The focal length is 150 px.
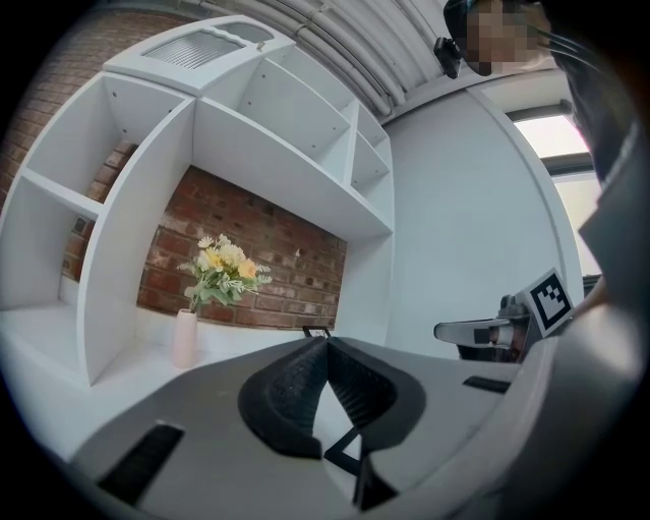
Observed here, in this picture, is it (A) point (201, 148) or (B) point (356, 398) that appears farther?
(A) point (201, 148)

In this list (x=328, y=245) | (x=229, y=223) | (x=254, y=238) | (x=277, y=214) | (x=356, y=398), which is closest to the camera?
(x=356, y=398)

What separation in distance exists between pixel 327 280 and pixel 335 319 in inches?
8.33

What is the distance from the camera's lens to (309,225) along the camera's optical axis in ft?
2.258

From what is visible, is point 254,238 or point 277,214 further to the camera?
point 277,214

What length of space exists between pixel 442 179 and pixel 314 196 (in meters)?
0.835

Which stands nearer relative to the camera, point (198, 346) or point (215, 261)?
point (215, 261)

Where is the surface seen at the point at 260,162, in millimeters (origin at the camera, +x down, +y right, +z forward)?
(-237, -155, 318)

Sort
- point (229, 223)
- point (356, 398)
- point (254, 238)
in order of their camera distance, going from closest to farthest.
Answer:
point (356, 398), point (229, 223), point (254, 238)

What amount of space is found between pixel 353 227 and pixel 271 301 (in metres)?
0.424

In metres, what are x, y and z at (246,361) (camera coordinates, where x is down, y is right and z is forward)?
(0.053, -0.040, 0.066)

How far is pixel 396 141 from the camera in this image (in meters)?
1.069

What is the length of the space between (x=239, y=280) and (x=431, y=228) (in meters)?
0.897

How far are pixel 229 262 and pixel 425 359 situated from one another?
0.342m

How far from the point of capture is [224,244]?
1.018ft

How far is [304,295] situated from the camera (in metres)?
0.648

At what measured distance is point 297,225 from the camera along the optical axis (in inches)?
25.38

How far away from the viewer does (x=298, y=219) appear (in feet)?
2.128

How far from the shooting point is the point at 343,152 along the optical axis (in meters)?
0.430

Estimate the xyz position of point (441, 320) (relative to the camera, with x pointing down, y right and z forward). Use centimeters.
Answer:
(27.6, 53.6, 57.9)

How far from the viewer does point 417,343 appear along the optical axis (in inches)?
24.57

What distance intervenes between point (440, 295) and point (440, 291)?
0.019 meters

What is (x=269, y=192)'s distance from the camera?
1.445ft
